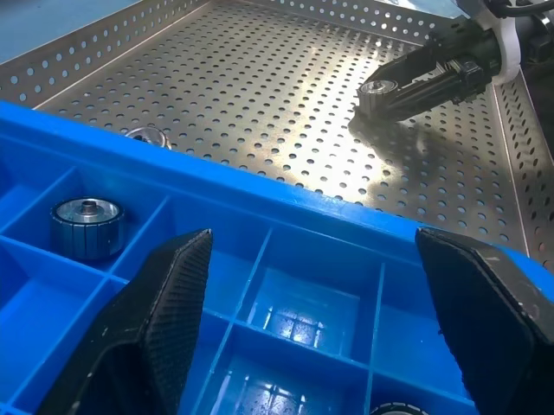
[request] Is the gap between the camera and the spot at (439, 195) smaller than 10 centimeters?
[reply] No
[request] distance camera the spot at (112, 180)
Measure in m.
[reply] That's 0.174 meters.
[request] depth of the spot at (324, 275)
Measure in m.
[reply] Looks like 0.177 meters.
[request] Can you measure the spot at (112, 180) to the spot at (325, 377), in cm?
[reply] It comes to 13.9 centimeters.
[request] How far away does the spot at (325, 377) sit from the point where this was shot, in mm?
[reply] Around 142 millimeters.
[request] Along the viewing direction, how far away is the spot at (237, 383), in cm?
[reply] Close to 14.9 centimeters.
